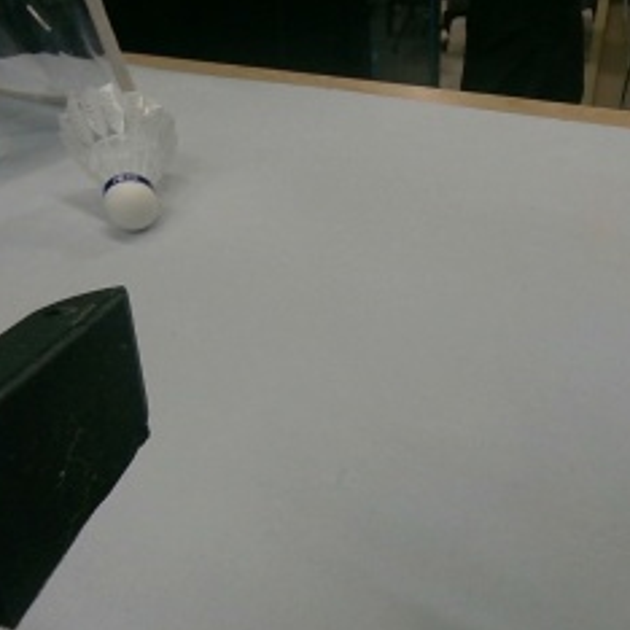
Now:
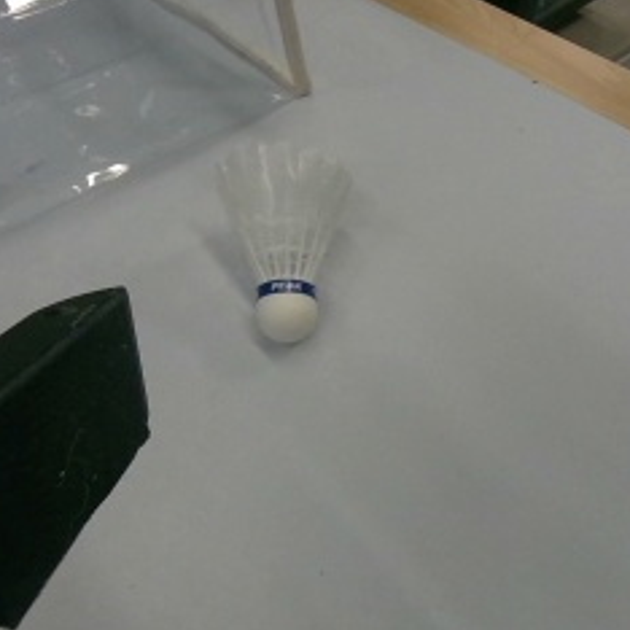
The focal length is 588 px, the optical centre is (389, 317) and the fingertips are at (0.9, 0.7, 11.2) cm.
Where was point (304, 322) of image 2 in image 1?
[148, 207]
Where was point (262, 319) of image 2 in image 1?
[110, 210]
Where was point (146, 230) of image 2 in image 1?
[9, 203]
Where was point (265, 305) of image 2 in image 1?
[110, 197]
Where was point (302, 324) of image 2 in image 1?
[147, 208]
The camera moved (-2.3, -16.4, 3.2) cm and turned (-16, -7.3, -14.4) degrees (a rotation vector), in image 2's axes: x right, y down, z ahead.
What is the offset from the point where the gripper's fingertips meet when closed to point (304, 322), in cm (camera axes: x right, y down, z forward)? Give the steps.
Same point in image 1: (148, 207)
Lens distortion: small
Without the rotation = (148, 207) rotated by (16, 7.3, 14.4) degrees = (268, -21)
Disparity in y = -21 − 322 = -343 px
Pixels from centre = -21 − 317 = -338 px
Depth = (focal length × move down − pixels from centre × move ahead) / disparity = (588 × (-16.4) − (-338) × 3.2) / (-343) = (-9643.2 − (-1081.6)) / (-343) = -8561.6 / (-343) = 25.0 cm
Right of the camera = (x − centre x) × depth / focal length = (304 − 389) × 25.0 / 588 = -3.6 cm
Down from the camera = (y − centre y) × depth / focal length = (322 − 317) × 25.0 / 588 = 0.2 cm
From the fingertips = (right, down, depth) − fingertips = (-3.6, 0.2, 25.0) − (0.9, 0.7, 11.2) = (-4.5, -0.5, 13.8) cm
If I closed now, would that point be between the fingertips? no
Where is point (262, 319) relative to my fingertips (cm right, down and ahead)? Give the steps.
Same point in image 1: (110, 210)
Lens distortion: small
Without the rotation = (110, 210) rotated by (16, 7.3, 14.4) degrees = (230, -26)
Disparity in y = -26 − 319 = -345 px
Pixels from centre = -26 − 317 = -343 px
Depth = (focal length × move down − pixels from centre × move ahead) / disparity = (588 × (-16.4) − (-343) × 3.2) / (-345) = (-9643.2 − (-1097.6)) / (-345) = -8545.6 / (-345) = 24.8 cm
Right of the camera = (x − centre x) × depth / focal length = (262 − 389) × 24.8 / 588 = -5.4 cm
Down from the camera = (y − centre y) × depth / focal length = (319 − 317) × 24.8 / 588 = 0.1 cm
From the fingertips = (right, down, depth) − fingertips = (-5.4, 0.1, 24.8) − (0.9, 0.7, 11.2) = (-6.3, -0.6, 13.6) cm
If I closed now, would that point be between the fingertips? no
